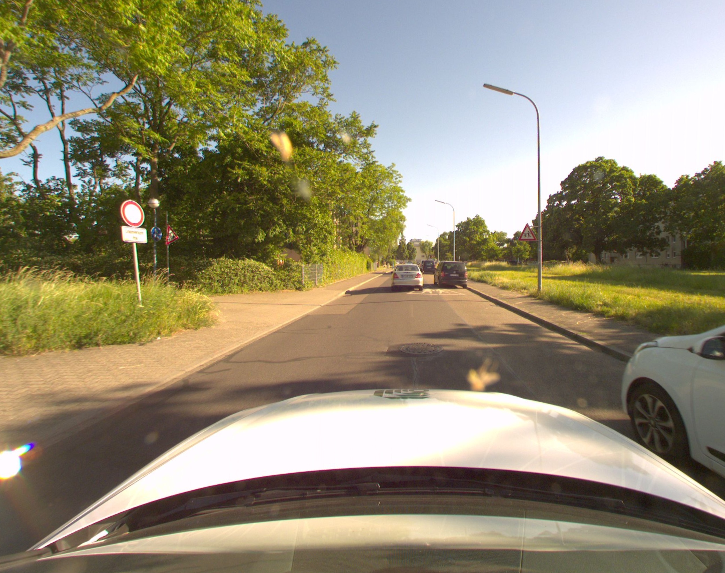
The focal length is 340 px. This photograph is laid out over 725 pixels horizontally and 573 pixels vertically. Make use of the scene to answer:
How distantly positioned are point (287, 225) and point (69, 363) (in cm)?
1148

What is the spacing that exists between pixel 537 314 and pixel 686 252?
182ft

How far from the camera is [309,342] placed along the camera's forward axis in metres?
7.00

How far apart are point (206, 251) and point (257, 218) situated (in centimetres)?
411

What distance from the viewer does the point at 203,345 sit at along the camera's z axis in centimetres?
711

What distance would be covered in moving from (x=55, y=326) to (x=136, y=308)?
124 cm

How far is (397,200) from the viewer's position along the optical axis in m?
38.7

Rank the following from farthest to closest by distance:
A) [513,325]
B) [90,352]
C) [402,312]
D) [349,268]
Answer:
[349,268]
[402,312]
[513,325]
[90,352]

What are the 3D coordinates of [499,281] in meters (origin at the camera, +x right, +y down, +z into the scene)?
(8.75, -0.28, 20.72)

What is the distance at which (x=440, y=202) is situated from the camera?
39922 mm

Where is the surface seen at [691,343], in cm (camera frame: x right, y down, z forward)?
(210, 36, 198)

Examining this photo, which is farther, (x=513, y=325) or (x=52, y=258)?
(x=52, y=258)

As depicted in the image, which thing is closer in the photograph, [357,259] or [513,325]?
[513,325]

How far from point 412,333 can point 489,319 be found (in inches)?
114

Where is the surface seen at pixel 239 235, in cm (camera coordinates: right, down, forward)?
(-583, -246, 1683)

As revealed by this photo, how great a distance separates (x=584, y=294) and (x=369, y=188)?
426 inches

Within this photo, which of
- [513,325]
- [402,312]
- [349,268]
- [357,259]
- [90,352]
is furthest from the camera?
[357,259]

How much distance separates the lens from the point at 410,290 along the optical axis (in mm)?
18473

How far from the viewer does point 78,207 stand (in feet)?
57.8

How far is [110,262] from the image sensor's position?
15.1m

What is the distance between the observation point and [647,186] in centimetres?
4438

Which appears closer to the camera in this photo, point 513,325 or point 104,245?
point 513,325

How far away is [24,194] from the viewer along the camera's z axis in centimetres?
1771
